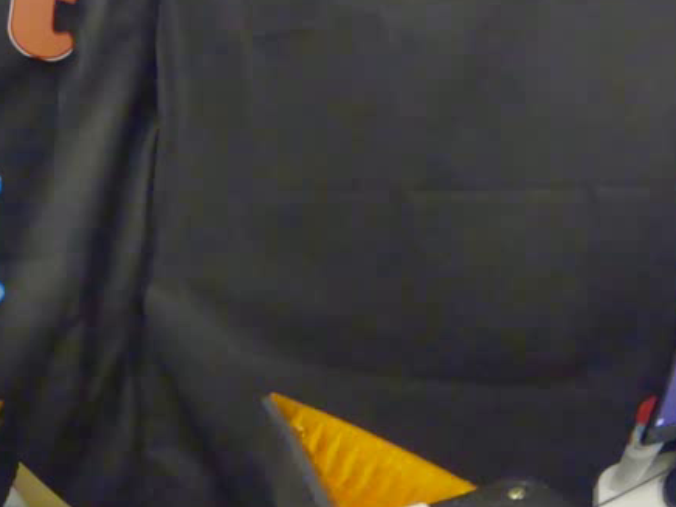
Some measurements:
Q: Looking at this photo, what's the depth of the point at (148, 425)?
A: approx. 114.8 centimeters
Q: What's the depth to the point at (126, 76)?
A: approx. 100.2 centimeters
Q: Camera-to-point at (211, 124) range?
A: approx. 100.7 centimeters
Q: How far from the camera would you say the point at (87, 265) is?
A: approx. 98.2 centimeters
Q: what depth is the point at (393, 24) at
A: approx. 83.7 centimeters
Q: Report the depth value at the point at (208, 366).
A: approx. 101.0 centimeters
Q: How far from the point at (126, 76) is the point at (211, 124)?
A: approx. 24.9 centimeters
